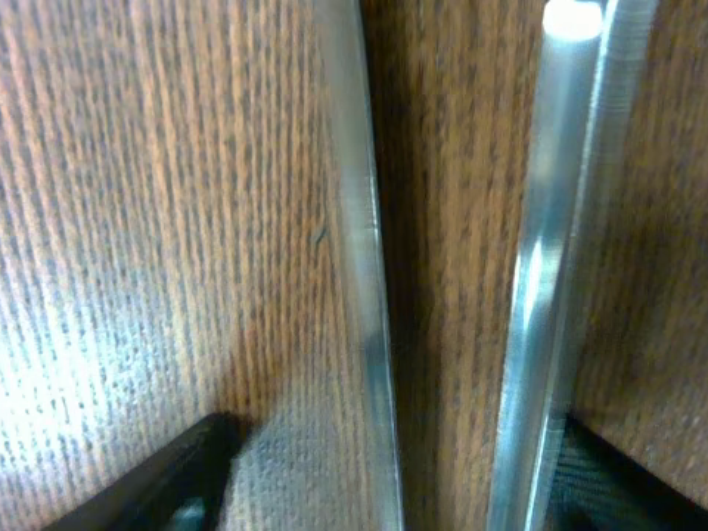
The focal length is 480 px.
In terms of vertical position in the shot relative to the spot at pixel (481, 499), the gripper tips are further up.
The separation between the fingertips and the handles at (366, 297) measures 3 centimetres.
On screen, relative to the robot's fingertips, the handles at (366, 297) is higher.
